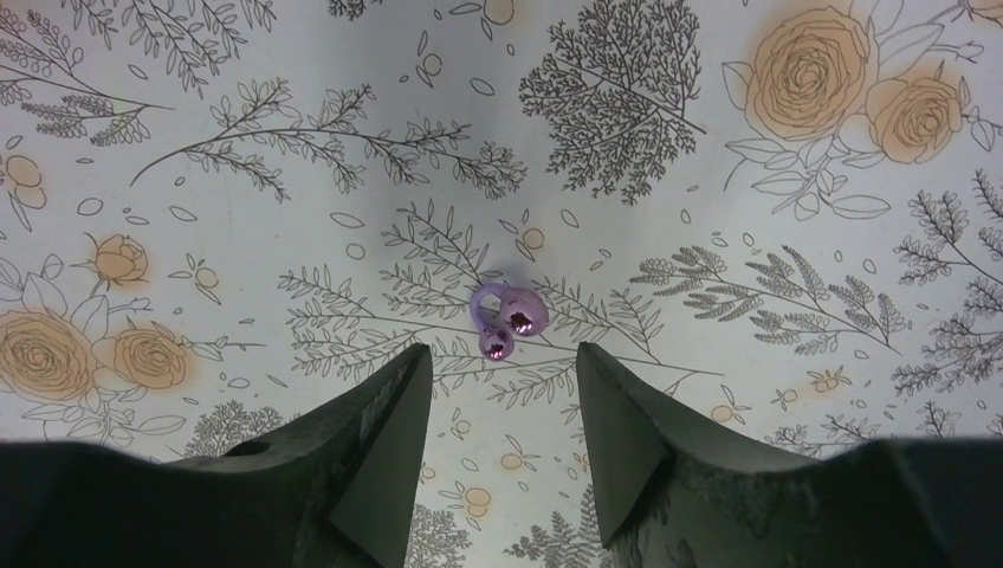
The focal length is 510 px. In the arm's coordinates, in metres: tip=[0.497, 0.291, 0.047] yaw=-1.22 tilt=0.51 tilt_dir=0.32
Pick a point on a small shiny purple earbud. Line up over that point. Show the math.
Small shiny purple earbud: at (524, 314)
Where the gripper would land: (503, 306)
Gap right in the image: about 0.008 m
Gap up in the image: about -0.003 m
Image right, in the arm's axes = (cos(yaw), sin(yaw)) = (cos(-1.22), sin(-1.22)) = (0.344, -0.939)
Image up, in the arm's axes = (-sin(yaw), cos(yaw)) = (0.939, 0.344)
Move = gap right * image right + gap up * image up = 0.008 * (0.344, -0.939) + (-0.003) * (0.939, 0.344) = (0.000, -0.009) m
Goal = tip + move = (0.497, 0.291) + (0.000, -0.009) = (0.497, 0.282) m
Distance to move = sqrt(0.000^2 + (-0.009)^2) = 0.009 m
Already lined up (within 0.02 m)? 0.009 < 0.02, so yes
